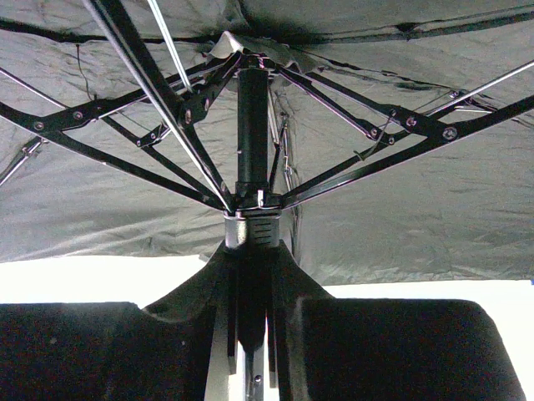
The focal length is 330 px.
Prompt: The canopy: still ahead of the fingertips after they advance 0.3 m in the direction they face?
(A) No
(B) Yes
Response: A

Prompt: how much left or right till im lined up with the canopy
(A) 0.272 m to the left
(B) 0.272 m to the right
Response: B

